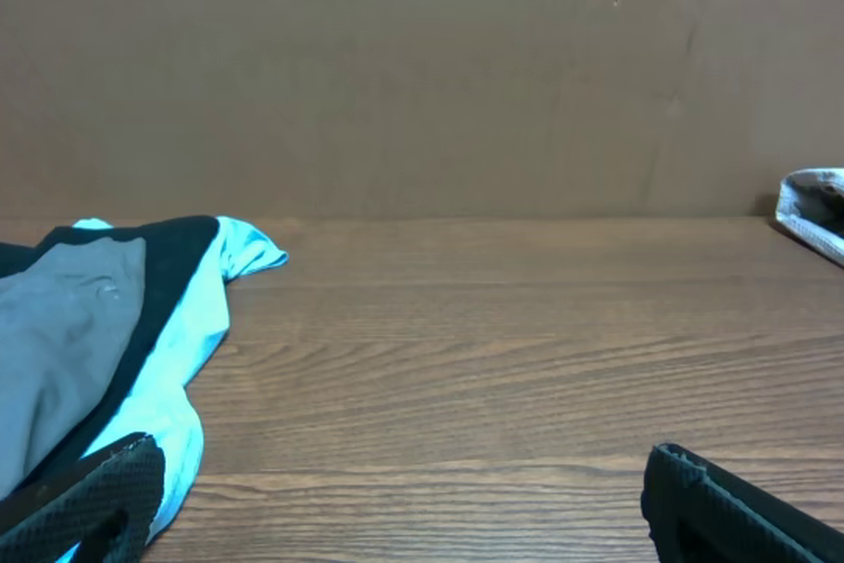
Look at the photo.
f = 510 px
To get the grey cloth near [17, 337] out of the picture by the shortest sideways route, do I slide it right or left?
left

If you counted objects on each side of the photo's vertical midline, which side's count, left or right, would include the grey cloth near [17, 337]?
left

